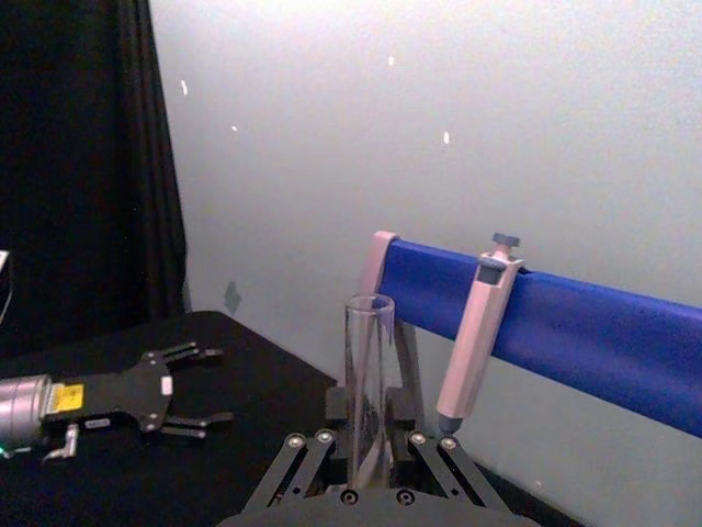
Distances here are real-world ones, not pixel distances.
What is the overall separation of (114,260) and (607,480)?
0.938 metres

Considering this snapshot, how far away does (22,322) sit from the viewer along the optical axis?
2.724ft

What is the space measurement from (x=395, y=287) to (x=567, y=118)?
0.677 feet

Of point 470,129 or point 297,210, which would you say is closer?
point 470,129

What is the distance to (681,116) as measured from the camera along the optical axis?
0.310 meters

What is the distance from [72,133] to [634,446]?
1.002 meters

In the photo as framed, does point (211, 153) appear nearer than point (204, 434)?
No

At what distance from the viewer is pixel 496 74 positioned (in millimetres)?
402

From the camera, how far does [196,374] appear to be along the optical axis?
26.36 inches

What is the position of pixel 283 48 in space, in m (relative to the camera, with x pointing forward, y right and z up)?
(0.616, -0.093, 0.308)

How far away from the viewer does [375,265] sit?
1.316 feet

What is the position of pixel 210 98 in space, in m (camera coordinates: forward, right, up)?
(0.785, -0.253, 0.302)

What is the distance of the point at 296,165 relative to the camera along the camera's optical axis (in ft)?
2.112

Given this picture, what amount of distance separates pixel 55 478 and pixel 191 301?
581mm

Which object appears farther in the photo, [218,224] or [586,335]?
[218,224]

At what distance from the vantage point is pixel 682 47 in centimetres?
30.3

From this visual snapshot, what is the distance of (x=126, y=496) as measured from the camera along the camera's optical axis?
1.419ft

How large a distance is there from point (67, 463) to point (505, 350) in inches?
19.00

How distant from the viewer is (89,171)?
34.03 inches

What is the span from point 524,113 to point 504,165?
0.161 feet

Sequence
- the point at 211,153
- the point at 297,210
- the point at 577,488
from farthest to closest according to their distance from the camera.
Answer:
the point at 211,153 → the point at 297,210 → the point at 577,488

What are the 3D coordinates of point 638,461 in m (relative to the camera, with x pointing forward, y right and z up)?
(0.377, 0.256, -0.174)

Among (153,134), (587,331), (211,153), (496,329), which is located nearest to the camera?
(587,331)
